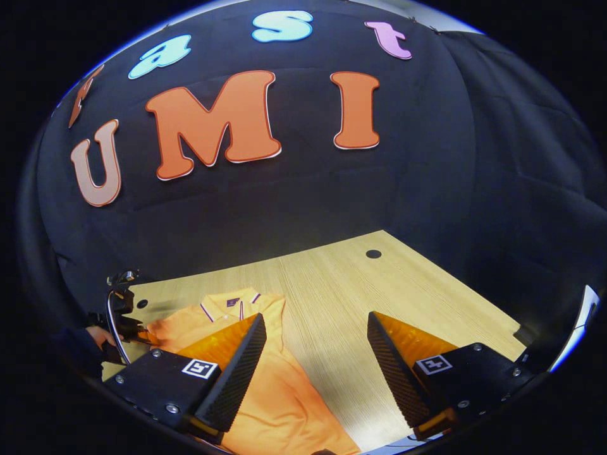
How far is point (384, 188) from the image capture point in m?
0.689

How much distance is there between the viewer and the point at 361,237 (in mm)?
758

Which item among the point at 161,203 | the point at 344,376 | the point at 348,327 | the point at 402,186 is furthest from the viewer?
the point at 402,186

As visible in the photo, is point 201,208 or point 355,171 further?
point 355,171

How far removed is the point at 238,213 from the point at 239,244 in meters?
0.125

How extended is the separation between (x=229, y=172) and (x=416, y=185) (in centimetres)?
68.3

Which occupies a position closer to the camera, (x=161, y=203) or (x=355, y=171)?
(x=161, y=203)

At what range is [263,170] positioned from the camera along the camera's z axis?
54.6 centimetres

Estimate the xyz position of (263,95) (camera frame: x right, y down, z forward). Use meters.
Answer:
(-0.110, -0.400, 0.426)

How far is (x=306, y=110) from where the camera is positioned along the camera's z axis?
482 mm

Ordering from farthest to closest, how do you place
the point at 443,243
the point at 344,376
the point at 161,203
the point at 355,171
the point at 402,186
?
the point at 443,243 → the point at 402,186 → the point at 355,171 → the point at 161,203 → the point at 344,376

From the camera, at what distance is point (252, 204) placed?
1.936 feet

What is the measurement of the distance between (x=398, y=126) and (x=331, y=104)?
0.259m

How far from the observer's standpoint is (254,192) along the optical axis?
57.2 cm

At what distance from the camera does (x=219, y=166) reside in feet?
1.651

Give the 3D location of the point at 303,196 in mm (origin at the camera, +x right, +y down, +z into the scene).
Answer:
(-1, -109, 622)

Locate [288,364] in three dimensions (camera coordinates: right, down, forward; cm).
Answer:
(-3.1, 29.1, 29.9)

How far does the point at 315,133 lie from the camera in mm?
525

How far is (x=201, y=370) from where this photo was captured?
0.059m

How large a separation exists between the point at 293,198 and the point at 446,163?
67.3cm

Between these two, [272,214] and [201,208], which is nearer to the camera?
[201,208]

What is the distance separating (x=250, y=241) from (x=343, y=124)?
509 millimetres

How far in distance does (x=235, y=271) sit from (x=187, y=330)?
0.288 meters
